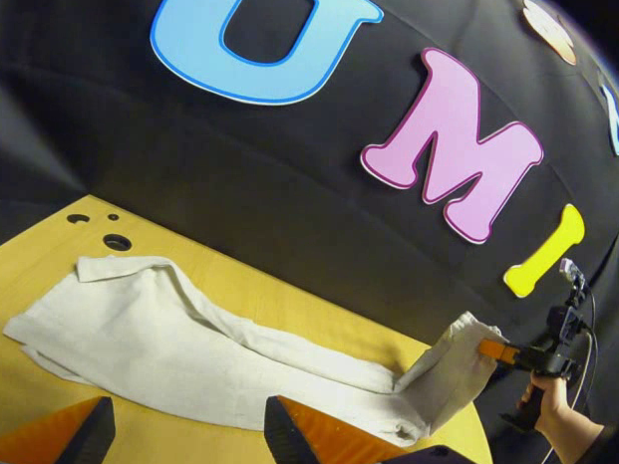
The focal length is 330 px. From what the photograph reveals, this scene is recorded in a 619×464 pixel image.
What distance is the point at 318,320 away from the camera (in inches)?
25.28

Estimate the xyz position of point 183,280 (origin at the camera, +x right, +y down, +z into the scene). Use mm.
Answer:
(-181, 80, 433)

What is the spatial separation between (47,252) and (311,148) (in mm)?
469

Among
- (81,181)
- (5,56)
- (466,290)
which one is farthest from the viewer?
(466,290)

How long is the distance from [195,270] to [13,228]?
43.2cm

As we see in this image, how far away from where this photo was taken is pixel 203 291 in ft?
1.69

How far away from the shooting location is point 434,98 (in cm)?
47.5

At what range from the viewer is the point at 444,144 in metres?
0.52

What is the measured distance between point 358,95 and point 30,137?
0.61 metres

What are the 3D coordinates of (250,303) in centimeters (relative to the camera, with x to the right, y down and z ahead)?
(-10.3, 14.7, 56.0)

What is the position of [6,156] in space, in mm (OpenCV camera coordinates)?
(-566, -196, 399)

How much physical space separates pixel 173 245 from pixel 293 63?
0.45 m

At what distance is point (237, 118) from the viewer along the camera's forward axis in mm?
481

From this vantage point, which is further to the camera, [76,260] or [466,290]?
[466,290]

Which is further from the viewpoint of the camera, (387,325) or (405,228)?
(387,325)

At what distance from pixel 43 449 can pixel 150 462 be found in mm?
223

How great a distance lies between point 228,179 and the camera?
54.8cm

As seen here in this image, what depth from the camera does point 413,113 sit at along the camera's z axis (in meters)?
0.49

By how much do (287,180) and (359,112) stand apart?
0.19 meters

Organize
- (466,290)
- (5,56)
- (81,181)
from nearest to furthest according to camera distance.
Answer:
(5,56), (81,181), (466,290)

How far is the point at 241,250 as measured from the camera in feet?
2.12

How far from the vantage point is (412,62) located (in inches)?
17.59
